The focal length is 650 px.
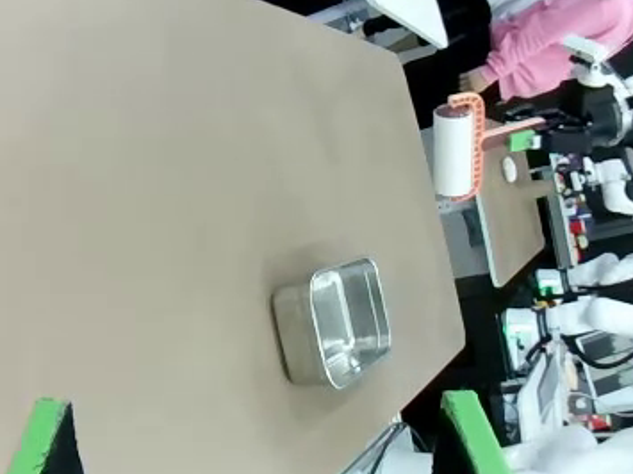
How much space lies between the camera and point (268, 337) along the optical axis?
0.67m

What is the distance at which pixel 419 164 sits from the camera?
123.8 cm

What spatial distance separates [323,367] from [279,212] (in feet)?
0.62

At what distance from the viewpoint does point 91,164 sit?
0.49 m

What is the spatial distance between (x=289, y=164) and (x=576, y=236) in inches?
165.53

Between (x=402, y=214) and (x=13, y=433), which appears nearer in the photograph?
(x=13, y=433)

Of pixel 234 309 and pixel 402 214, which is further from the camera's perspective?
pixel 402 214

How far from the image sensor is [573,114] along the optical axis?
785 mm

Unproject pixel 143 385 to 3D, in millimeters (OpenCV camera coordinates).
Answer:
(-137, 120, 498)

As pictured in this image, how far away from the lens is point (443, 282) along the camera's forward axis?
1.21 metres

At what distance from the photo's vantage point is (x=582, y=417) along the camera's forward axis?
10.131 ft

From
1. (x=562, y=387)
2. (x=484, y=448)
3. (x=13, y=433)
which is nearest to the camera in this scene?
(x=484, y=448)

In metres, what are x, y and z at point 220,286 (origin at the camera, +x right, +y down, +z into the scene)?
(-0.092, 0.047, 0.613)

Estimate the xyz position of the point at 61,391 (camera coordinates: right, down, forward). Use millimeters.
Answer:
(-179, 110, 425)

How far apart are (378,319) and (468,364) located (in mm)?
1580

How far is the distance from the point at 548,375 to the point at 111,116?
243.0cm

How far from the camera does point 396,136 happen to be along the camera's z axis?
1.15 metres

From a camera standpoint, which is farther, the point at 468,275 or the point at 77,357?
the point at 468,275

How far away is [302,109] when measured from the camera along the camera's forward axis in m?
0.84

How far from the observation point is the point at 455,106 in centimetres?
73.2

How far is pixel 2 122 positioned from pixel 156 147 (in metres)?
0.17

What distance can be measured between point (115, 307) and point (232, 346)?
155 millimetres

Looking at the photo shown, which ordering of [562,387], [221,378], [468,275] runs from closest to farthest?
[221,378], [468,275], [562,387]
